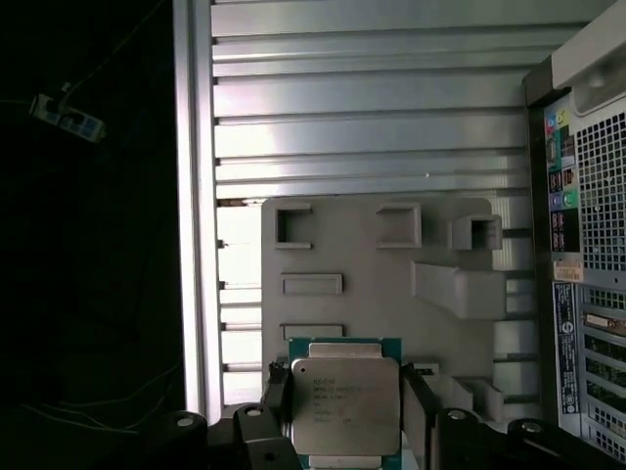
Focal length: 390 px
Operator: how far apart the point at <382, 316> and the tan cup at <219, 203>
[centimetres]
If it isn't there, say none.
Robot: none
Operator: Find the cpu. Give the pixel, then the depth in centimetres. If it isn't there, say none.
Robot: <346, 403>, 15.1 cm
Operator: Let me know the depth of the point at <245, 195>. [centimetres]
Robot: 37.6 cm
Operator: Can you tell how far the point at <465, 372> is from the camera? [centimetres]
Robot: 36.5 cm
Operator: At which pixel can you see a grey fixture, and how far away, in centimetres? If it isn't there, say none.
Robot: <378, 274>, 36.6 cm
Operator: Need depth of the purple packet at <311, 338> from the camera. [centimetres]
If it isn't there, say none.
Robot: none
